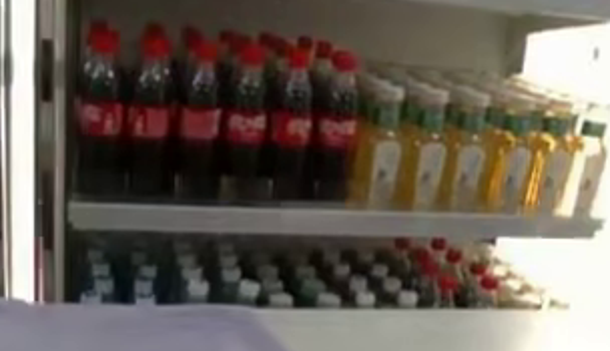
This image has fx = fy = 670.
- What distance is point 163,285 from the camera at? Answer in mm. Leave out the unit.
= 1089
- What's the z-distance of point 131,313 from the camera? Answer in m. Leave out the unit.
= 0.430
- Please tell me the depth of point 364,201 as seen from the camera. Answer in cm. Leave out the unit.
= 107.2
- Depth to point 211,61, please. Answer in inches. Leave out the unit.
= 38.6
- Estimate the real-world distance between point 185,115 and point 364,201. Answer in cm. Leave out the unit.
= 31.2
